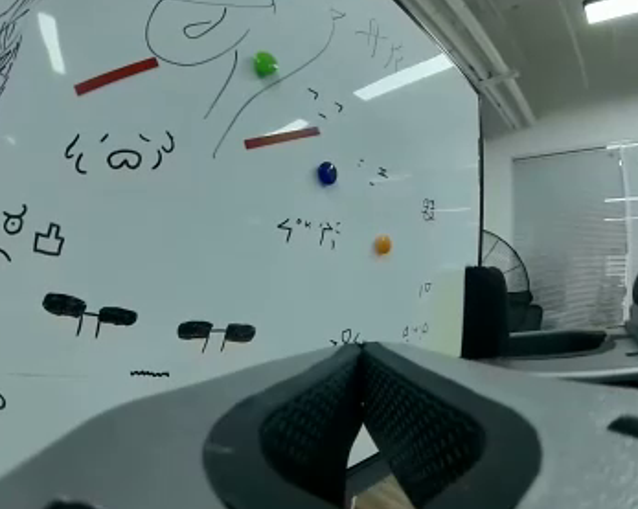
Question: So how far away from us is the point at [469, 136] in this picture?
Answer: About 61.5 cm

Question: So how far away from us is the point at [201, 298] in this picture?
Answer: About 27.0 cm

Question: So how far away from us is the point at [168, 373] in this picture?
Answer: About 25.3 cm

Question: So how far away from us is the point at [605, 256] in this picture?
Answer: About 187.6 cm

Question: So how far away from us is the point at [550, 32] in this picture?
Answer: About 147.2 cm

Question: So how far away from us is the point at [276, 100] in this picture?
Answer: About 29.6 cm

